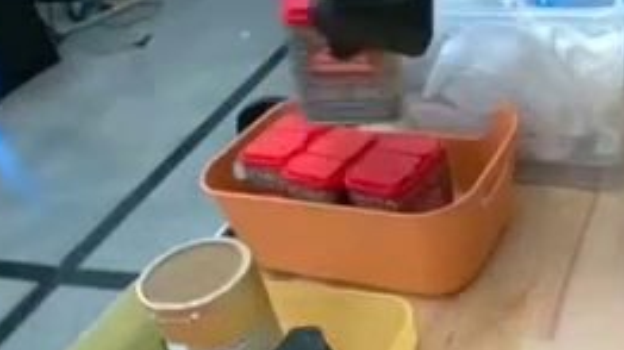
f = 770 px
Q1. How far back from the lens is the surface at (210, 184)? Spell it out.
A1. twenty-three inches

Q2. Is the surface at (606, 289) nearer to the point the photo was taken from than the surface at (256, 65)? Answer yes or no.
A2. yes

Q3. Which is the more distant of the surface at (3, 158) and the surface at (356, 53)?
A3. the surface at (3, 158)

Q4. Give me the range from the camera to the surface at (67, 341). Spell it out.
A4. eighty-one inches

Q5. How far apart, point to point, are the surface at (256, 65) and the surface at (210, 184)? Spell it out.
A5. one hundred fourteen inches

